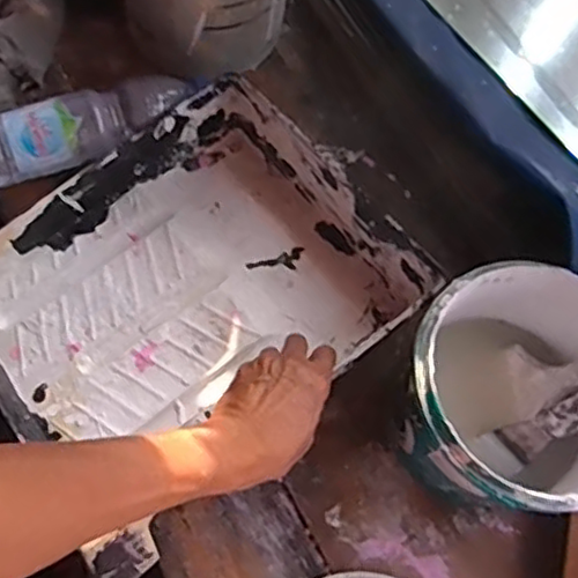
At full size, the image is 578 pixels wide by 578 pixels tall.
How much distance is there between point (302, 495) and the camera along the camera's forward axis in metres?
0.629

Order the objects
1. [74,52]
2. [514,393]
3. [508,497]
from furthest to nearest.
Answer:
[74,52], [514,393], [508,497]

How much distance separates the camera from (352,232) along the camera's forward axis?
0.660 metres

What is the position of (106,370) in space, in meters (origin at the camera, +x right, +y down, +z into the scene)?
(-0.156, 0.069, 0.616)

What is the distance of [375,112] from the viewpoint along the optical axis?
754 mm

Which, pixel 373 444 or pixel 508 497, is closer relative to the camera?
pixel 508 497

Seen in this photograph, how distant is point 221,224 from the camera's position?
69.1 centimetres

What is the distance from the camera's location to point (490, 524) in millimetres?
636

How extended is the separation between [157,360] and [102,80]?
1.100ft

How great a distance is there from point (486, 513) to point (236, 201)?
356 millimetres

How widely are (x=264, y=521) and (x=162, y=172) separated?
0.341m

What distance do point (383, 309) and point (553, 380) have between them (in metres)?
0.148

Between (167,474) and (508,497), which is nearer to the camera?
(167,474)

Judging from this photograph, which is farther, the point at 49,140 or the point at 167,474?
the point at 49,140

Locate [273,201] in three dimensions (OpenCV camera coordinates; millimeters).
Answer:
(-16, -86, 707)

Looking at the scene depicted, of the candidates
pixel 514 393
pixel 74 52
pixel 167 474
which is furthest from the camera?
pixel 74 52

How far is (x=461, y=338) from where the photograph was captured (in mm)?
651

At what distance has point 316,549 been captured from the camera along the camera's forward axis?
0.617 meters

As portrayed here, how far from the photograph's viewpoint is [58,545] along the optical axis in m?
0.384

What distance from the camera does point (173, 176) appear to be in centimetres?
71.9

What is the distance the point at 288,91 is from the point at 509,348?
35.5 centimetres

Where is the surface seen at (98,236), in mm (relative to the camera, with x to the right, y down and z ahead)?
(-182, -50, 679)

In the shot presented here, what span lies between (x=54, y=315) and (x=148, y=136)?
18.9 cm
